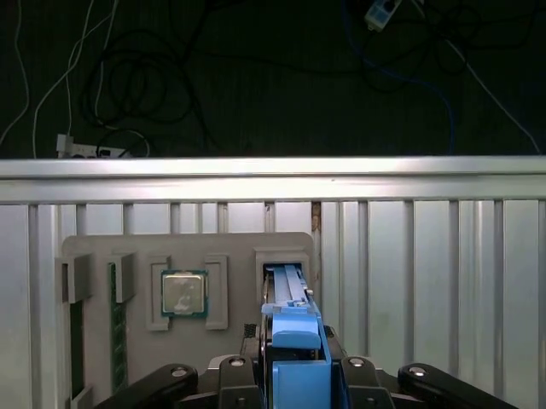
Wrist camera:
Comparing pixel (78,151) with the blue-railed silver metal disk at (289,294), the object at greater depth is pixel (78,151).
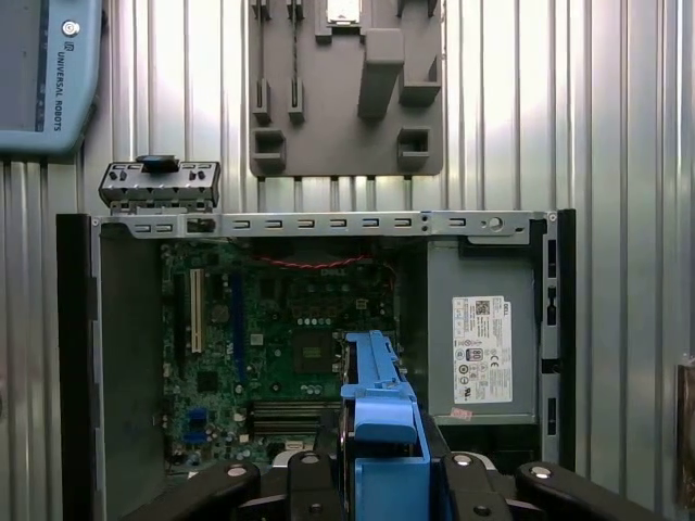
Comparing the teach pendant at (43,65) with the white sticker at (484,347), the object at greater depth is the teach pendant.
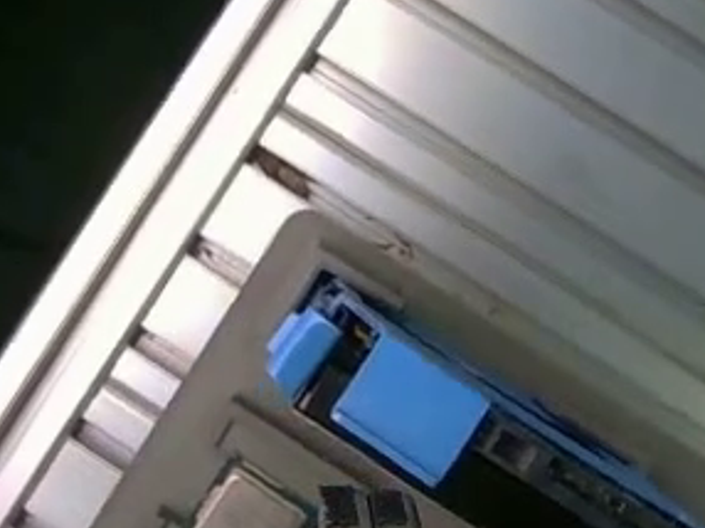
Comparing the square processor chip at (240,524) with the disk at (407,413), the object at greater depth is the square processor chip.
